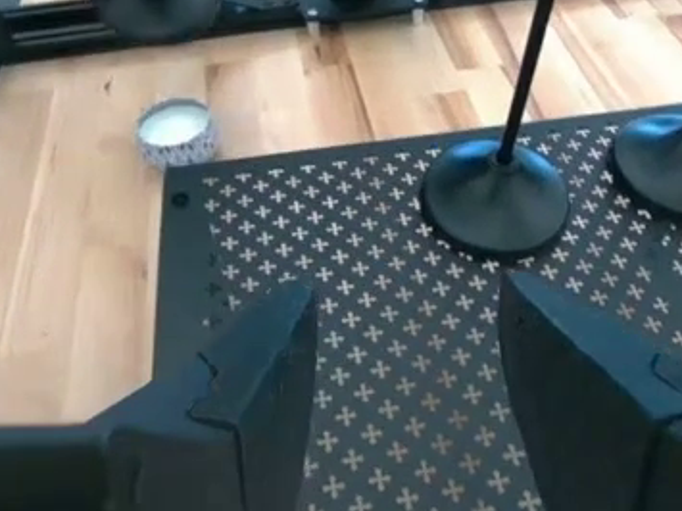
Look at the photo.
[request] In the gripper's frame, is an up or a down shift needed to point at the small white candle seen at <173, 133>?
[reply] Down.
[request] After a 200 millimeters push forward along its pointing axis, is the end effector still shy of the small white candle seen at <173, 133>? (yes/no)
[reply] Yes
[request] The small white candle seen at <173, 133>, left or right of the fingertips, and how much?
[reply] 15.5 centimeters to the left.
